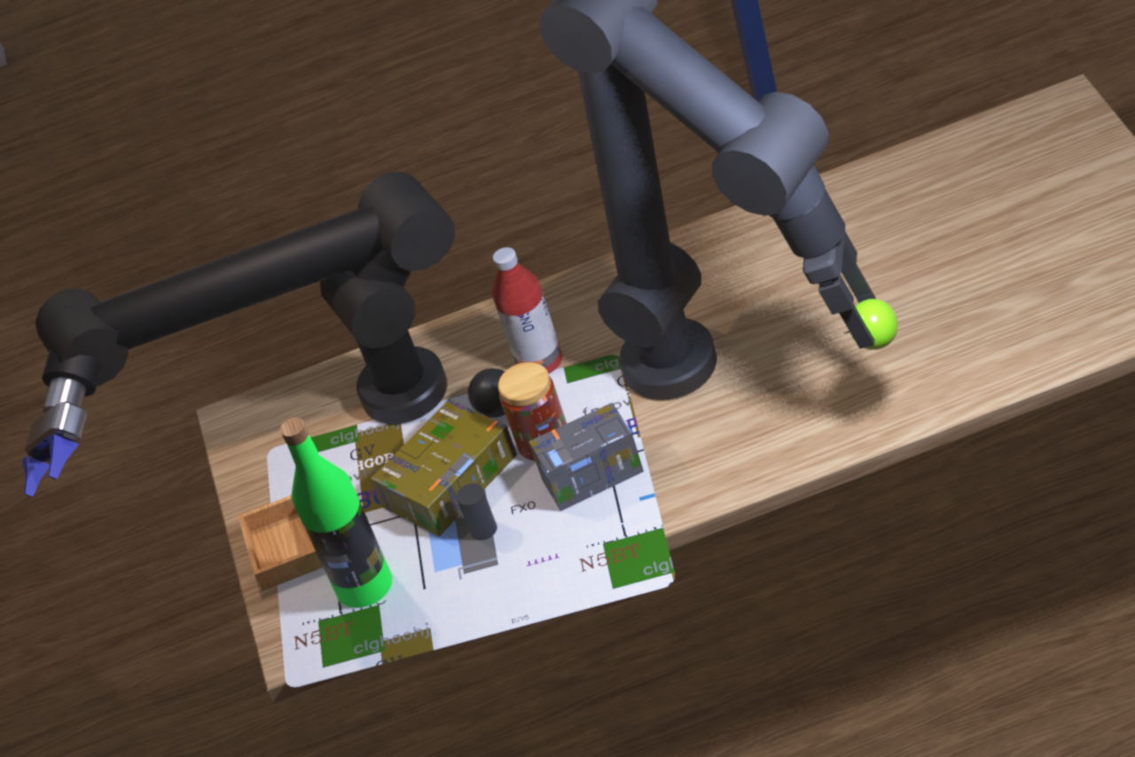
The scene depth at the bottle at (x=524, y=313) is 10.1 ft.
The distance between the lens and the box at (x=442, y=465) is 9.9 ft.
The jar at (x=529, y=404) lies at roughly 9.8 ft from the camera.
In this image, the depth of pixel (x=334, y=587) is roughly 9.7 ft.
